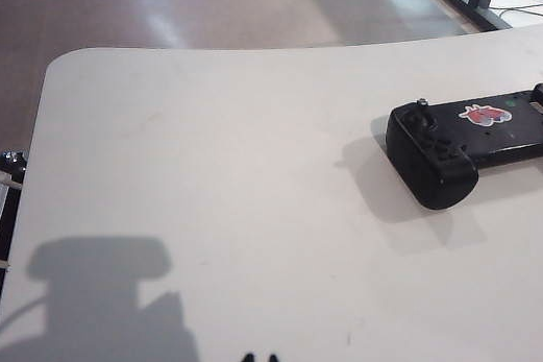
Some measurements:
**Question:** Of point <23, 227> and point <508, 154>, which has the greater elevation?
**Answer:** point <508, 154>

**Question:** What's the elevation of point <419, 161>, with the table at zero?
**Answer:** 3.2 centimetres

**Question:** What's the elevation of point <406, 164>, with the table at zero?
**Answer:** 1.7 centimetres

